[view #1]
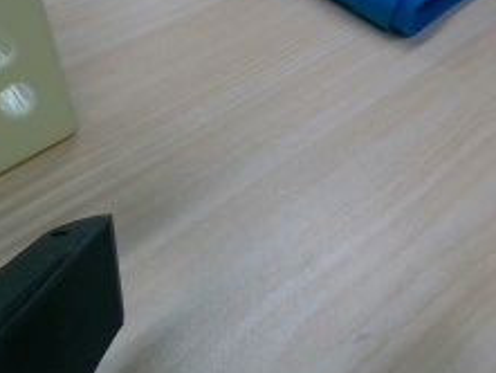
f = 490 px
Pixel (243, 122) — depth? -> 15.7 cm
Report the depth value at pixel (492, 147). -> 15.0 cm
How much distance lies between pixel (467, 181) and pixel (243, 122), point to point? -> 7.1 cm
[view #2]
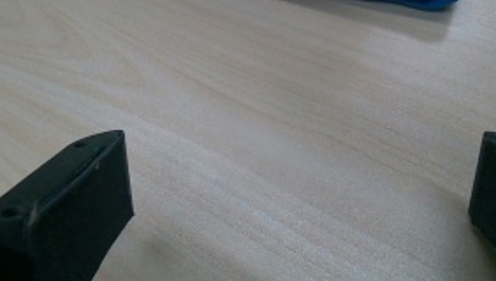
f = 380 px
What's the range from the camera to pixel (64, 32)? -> 16.2 cm
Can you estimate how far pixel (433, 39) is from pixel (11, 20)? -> 17.8 cm
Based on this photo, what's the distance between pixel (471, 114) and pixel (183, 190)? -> 9.1 cm
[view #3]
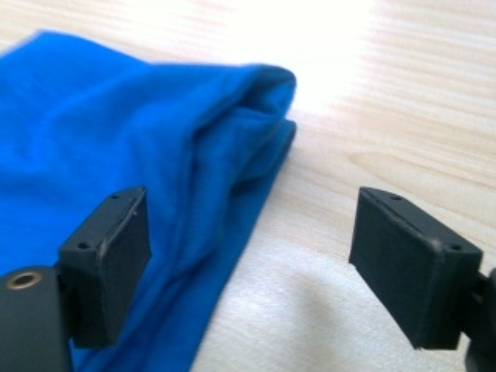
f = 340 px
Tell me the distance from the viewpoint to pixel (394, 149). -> 16.8 cm
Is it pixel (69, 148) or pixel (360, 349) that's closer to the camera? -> pixel (360, 349)
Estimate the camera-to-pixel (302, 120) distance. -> 17.6 cm
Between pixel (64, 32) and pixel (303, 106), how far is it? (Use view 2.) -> 10.8 cm
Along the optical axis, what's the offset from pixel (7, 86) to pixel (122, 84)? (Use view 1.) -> 4.4 cm
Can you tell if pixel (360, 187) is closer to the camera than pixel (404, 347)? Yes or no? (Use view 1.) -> no
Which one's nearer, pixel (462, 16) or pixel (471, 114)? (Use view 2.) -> pixel (471, 114)
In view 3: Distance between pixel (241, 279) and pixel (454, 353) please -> 7.1 cm
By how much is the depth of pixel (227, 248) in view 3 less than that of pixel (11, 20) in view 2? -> 3.7 cm
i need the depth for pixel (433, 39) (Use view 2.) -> 13.6 cm
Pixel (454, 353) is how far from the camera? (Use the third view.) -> 10.8 cm
